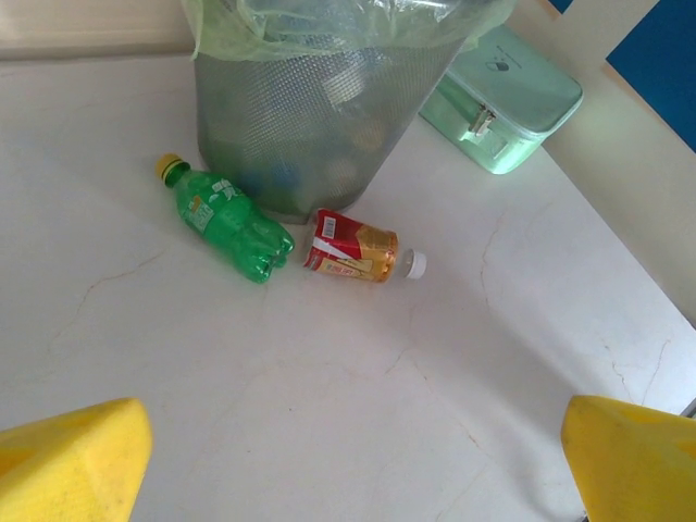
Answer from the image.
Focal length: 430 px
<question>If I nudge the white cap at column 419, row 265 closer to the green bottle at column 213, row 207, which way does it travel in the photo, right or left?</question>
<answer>Left.</answer>
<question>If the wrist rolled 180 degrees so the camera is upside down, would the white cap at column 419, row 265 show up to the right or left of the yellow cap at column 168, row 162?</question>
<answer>Left.</answer>
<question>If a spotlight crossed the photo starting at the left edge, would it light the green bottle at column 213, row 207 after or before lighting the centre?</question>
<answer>Before.</answer>
